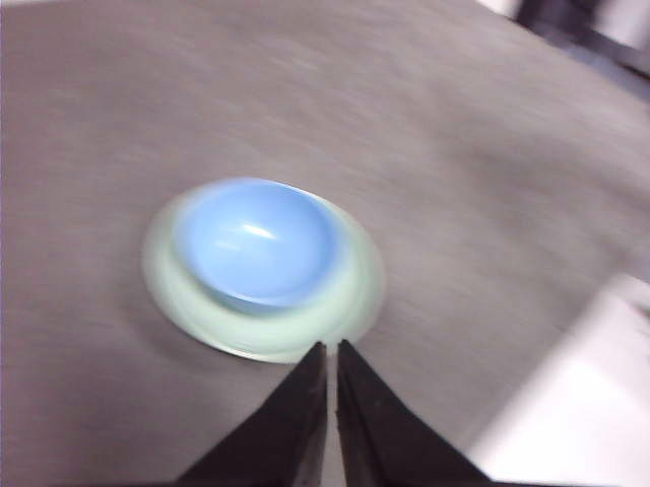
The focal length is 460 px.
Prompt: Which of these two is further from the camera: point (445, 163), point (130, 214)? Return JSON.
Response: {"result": "point (445, 163)"}

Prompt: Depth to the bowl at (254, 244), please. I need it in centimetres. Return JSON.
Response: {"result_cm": 46.0}

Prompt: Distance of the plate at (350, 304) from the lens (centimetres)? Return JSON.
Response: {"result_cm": 43.5}

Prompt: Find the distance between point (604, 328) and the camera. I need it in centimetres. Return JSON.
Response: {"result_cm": 48.3}

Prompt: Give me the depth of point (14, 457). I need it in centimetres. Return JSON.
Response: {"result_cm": 30.7}

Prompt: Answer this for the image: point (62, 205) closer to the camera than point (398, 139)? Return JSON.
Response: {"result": true}

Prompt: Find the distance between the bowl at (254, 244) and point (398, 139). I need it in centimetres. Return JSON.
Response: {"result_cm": 27.6}

